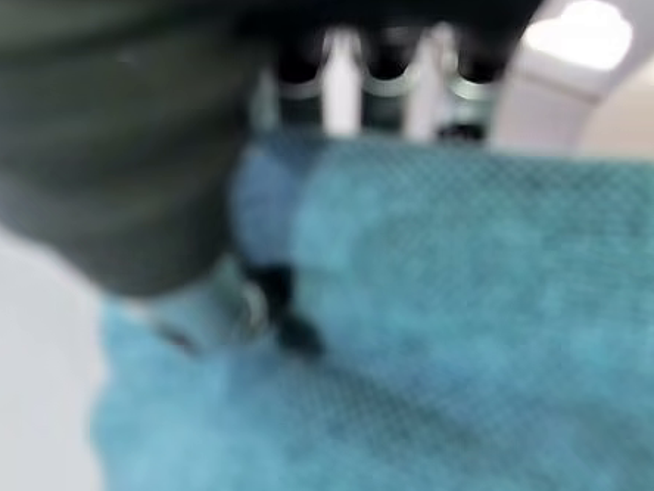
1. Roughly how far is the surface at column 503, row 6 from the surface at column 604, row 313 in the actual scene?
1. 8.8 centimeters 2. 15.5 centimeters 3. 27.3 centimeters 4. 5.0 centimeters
4. 5.0 centimeters
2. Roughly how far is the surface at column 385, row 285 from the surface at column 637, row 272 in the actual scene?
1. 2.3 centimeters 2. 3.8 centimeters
2. 3.8 centimeters
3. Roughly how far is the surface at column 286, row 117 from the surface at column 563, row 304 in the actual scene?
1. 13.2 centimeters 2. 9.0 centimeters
2. 9.0 centimeters
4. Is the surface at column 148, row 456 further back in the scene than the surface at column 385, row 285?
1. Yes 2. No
1. Yes
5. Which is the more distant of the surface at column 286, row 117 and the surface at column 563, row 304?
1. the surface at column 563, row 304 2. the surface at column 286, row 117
2. the surface at column 286, row 117
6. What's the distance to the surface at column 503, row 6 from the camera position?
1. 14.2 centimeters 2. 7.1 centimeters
2. 7.1 centimeters
